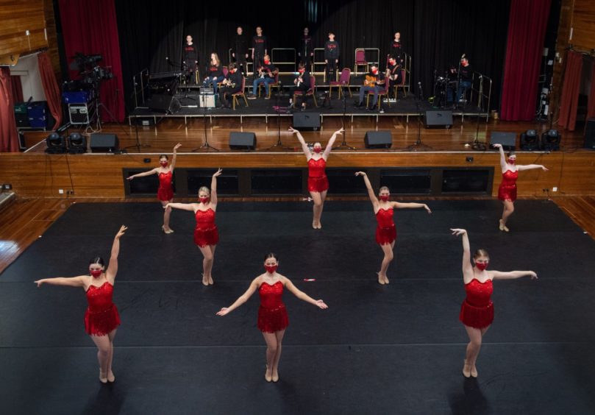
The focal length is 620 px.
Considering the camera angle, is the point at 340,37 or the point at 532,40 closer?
the point at 532,40

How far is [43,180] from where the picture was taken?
11812 mm

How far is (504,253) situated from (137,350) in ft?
18.1

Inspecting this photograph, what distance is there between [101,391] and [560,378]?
4.65 meters

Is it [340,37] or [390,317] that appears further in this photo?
[340,37]

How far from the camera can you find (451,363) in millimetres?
6578

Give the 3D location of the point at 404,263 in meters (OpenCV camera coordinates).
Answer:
(1.55, 0.81, 8.93)

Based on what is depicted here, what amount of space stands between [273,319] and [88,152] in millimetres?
7381

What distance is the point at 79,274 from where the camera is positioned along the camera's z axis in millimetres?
8719

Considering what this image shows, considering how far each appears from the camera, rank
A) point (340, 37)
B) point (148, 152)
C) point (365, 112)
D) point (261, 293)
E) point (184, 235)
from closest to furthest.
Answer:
1. point (261, 293)
2. point (184, 235)
3. point (148, 152)
4. point (365, 112)
5. point (340, 37)

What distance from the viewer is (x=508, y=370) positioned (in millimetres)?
6434

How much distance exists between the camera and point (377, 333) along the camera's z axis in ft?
23.4

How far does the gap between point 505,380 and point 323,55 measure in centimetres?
1331

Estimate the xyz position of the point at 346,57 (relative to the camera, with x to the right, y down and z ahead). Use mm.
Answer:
(1415, -4384, 17984)

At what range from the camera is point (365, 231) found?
33.1 ft

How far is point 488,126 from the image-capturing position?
13.9 m

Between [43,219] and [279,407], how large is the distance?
6767 millimetres

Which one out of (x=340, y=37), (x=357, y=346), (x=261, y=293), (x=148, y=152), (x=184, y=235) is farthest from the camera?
(x=340, y=37)

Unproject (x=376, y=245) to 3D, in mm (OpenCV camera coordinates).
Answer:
(1230, 587, 9555)

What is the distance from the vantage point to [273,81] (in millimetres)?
15688

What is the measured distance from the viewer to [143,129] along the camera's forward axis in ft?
45.5

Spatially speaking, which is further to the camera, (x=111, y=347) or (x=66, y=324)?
(x=66, y=324)

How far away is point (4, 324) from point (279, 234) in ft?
14.0
